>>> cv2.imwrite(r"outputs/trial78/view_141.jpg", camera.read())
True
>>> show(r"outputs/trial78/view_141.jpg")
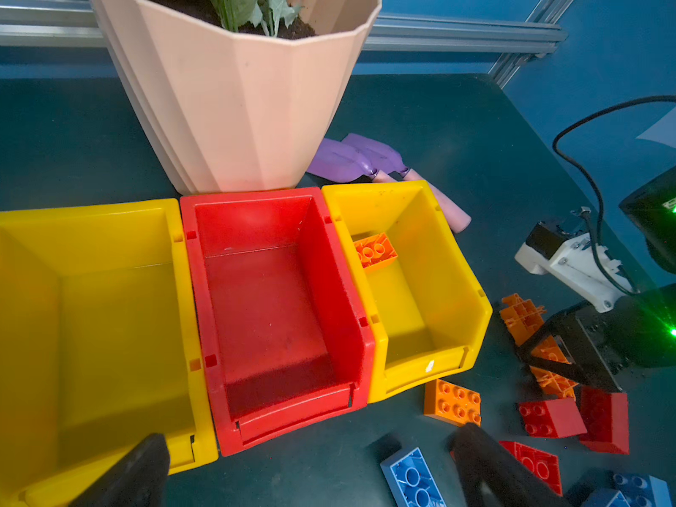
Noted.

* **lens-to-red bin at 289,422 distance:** 8.5 inches
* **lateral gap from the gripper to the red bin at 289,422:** left 0.5 inches
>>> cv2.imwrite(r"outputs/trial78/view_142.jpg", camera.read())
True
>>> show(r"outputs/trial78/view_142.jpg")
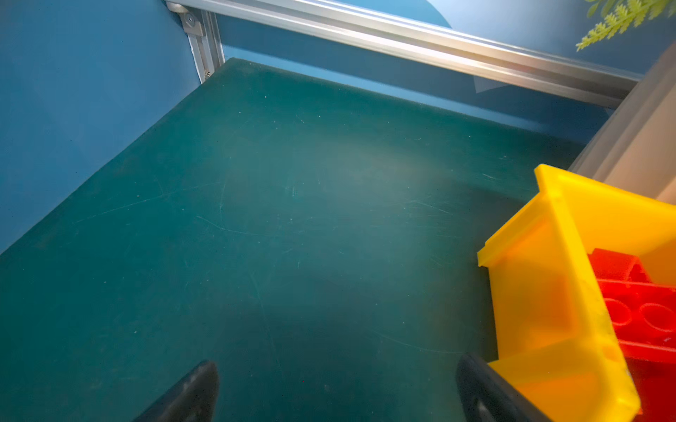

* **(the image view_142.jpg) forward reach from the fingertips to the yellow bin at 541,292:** 1.8 inches
